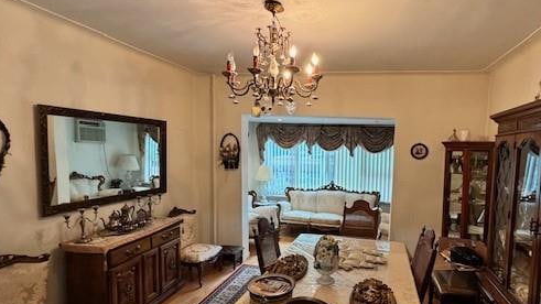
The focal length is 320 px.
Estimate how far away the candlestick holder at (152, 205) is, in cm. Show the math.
Endpoints: (157, 194), (150, 220)
Real size ≈ 30.6 cm
Apparent size = √((157 - 150)² + (220 - 194)²) = 27 px
Distance = focal length × real size / apparent size = 320 × 30.6 / 27 = 362.7 cm
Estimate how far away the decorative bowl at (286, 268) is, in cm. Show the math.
Endpoints: (268, 265), (304, 276)
Real size ≈ 27.8 cm
Apparent size = √((304 - 268)² + (276 - 265)²) = 38 px
Distance = focal length × real size / apparent size = 320 × 27.8 / 38 = 234.1 cm
